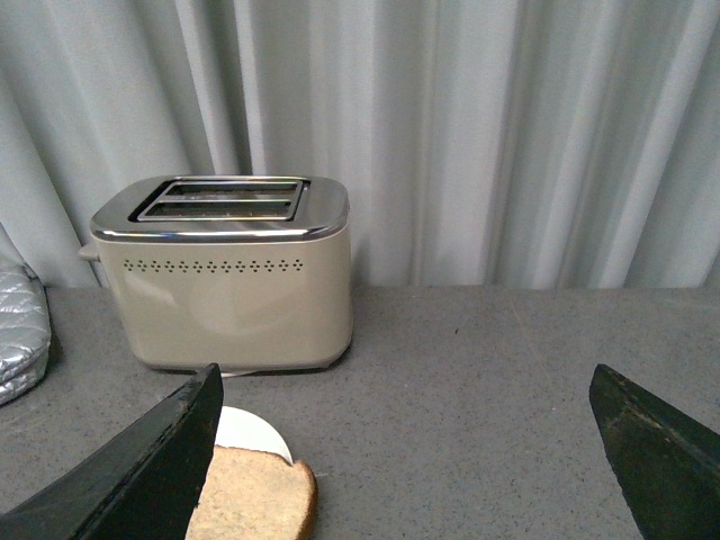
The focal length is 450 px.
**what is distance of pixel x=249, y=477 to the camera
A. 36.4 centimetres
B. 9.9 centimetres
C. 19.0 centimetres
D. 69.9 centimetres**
A. 36.4 centimetres

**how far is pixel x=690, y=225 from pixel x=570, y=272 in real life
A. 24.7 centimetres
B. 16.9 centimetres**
B. 16.9 centimetres

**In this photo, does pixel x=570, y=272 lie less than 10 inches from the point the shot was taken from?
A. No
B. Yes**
A. No

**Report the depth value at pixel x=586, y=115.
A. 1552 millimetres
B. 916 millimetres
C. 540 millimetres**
C. 540 millimetres

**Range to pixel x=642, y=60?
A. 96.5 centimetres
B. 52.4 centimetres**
B. 52.4 centimetres

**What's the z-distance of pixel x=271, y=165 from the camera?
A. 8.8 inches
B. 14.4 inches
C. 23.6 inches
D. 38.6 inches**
C. 23.6 inches

